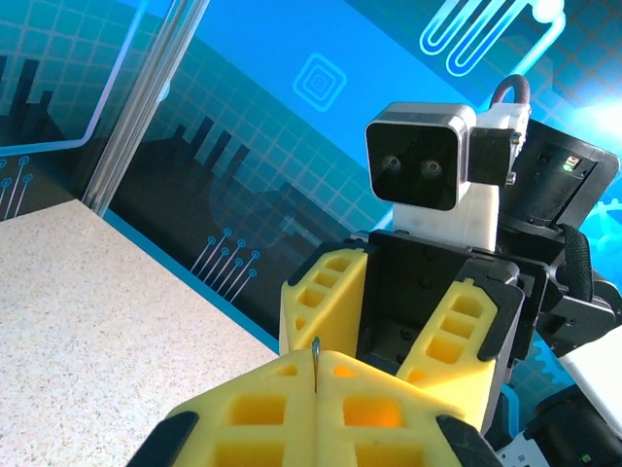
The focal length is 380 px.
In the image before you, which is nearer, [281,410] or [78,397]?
[281,410]

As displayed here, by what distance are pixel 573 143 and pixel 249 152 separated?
583 mm

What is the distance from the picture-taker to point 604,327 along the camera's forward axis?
0.236m

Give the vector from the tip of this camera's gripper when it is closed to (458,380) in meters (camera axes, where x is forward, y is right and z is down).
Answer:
(0.022, 0.044, 0.011)

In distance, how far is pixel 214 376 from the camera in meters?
0.652

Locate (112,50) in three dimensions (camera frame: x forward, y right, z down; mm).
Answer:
(586, -311, -286)

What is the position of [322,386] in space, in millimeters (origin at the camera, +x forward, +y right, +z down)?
(72, 2, 29)

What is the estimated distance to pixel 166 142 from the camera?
74.5cm

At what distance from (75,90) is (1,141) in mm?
126

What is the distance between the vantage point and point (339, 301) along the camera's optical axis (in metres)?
0.156

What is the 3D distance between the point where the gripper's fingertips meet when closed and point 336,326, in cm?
6.7

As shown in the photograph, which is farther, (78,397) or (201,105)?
(201,105)

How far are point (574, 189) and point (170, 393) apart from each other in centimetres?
58.4

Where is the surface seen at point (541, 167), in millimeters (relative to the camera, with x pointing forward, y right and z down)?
(207, 127, -36)

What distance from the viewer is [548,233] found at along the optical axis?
0.222 m

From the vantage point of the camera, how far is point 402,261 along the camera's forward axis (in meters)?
0.184

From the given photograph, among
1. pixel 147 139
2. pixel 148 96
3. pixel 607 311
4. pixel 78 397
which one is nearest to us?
pixel 607 311

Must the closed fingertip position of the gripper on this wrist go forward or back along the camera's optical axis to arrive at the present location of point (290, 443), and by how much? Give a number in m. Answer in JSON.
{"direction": "back", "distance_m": 0.037}

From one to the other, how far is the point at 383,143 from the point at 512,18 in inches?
21.23

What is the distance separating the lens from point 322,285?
0.547 ft

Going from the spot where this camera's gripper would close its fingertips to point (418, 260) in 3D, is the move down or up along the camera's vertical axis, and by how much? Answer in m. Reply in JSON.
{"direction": "up", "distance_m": 0.021}

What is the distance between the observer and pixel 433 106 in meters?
0.159

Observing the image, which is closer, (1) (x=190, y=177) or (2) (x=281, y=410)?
(2) (x=281, y=410)

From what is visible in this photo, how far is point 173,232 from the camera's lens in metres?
0.810

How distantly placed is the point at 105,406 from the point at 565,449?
21.89 inches

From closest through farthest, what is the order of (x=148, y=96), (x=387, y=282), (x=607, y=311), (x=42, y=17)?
1. (x=387, y=282)
2. (x=607, y=311)
3. (x=42, y=17)
4. (x=148, y=96)

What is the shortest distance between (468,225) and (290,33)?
1.863ft
